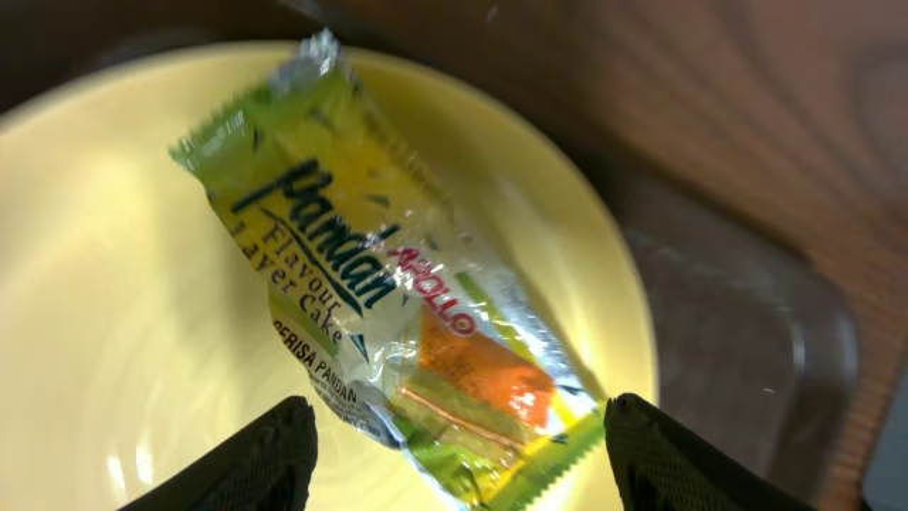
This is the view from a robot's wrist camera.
### Could you work out the 3D offset from the gripper's fingertips to the wrapper? Three numbers please, in cm, along the camera axes: x right, y up, z backward.
(-0.8, 1.0, -2.5)

